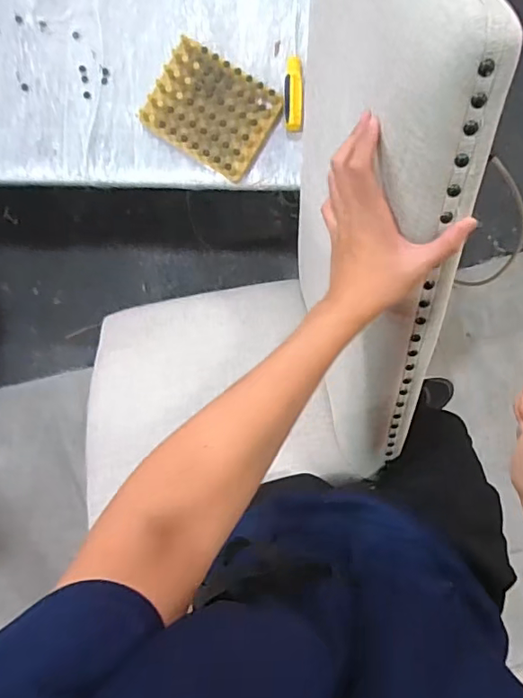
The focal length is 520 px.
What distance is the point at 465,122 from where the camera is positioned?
14.78 inches

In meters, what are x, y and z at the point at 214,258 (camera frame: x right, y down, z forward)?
(-0.122, -0.246, 1.476)

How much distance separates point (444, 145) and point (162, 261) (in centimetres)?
120.1

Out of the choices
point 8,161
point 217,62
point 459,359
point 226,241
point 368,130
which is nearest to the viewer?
point 368,130

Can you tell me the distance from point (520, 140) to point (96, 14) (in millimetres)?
1081

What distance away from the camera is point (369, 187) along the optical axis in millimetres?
426

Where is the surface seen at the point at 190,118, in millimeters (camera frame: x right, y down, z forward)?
(-110, -378, 900)

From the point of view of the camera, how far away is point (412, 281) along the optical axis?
443 millimetres

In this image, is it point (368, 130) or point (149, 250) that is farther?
point (149, 250)

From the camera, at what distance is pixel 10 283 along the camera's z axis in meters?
1.56

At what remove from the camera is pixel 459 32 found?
1.110 feet

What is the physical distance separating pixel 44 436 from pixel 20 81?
97.3cm

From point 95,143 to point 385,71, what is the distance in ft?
2.21

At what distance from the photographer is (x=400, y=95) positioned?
39.6 centimetres

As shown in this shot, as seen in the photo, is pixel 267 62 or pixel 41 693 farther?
pixel 267 62

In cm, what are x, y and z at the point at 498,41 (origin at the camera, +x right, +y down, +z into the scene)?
(15.6, -19.9, 33.3)

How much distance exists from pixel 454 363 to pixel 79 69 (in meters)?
1.05

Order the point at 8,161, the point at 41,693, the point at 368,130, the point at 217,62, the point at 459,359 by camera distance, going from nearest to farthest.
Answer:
the point at 41,693, the point at 368,130, the point at 217,62, the point at 8,161, the point at 459,359

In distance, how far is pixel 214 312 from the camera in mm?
1012

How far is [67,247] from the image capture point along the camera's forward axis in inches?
61.37

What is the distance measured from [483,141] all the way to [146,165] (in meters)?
0.70

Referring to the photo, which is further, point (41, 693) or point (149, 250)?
point (149, 250)

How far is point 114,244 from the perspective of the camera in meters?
1.54
